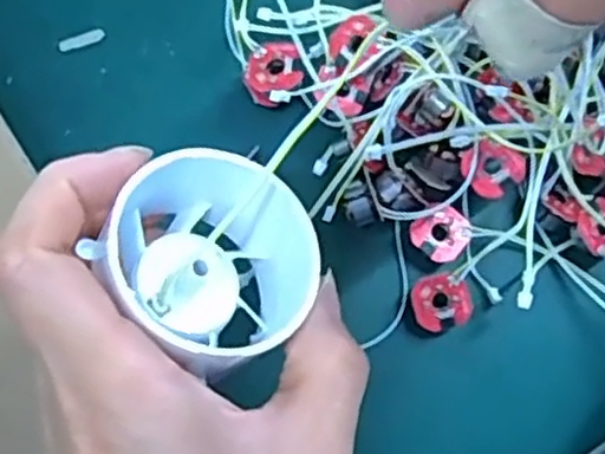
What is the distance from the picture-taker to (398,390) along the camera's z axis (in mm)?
300

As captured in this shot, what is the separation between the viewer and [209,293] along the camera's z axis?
0.688 ft

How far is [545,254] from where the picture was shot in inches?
12.02

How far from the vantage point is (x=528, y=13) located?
140 mm

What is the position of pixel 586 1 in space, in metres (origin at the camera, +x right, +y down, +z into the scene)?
(0.045, -0.036, 0.135)

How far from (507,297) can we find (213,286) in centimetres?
13.4

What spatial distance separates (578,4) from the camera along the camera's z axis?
13.6cm

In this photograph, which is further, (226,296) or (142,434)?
(226,296)

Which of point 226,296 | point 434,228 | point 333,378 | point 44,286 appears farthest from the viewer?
point 434,228

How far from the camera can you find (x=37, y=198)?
17.2 cm

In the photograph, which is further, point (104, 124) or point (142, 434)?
point (104, 124)

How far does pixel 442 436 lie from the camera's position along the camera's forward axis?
0.988ft

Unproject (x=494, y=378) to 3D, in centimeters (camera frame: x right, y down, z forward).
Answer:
(6.9, 5.5, 30.5)

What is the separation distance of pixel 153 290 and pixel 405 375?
128 millimetres

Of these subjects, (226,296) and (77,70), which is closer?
(226,296)

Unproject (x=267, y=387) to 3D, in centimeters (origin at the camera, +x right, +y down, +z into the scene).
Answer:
(-0.8, 3.6, 18.7)

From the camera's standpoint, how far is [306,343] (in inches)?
7.37

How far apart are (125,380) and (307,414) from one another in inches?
1.62

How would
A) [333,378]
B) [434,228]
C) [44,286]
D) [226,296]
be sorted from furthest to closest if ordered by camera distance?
[434,228]
[226,296]
[333,378]
[44,286]

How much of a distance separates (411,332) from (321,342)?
12.0 cm

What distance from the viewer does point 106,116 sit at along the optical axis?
307 mm

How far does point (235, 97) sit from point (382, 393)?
0.120 metres

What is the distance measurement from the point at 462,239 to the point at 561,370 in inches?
2.40
